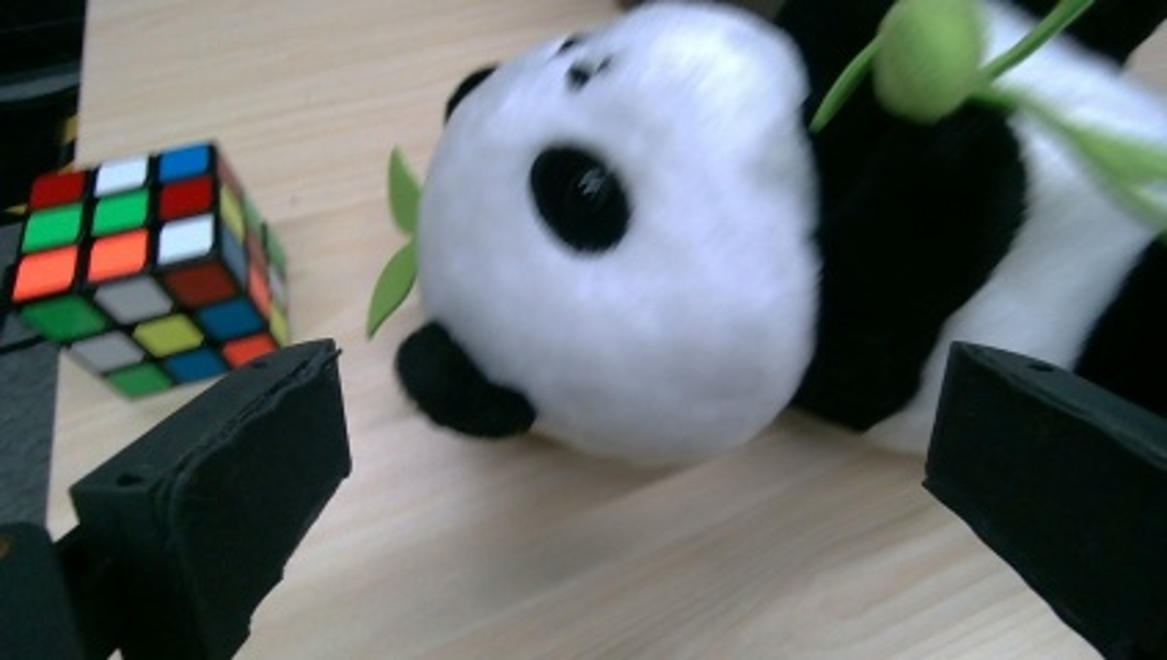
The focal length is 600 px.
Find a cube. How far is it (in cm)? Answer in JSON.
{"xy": [152, 268], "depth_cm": 16.9}
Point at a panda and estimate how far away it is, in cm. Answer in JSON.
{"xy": [703, 268], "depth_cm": 12.8}
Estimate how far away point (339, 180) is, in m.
0.273
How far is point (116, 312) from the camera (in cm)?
17.5
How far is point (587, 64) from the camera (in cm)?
13.8
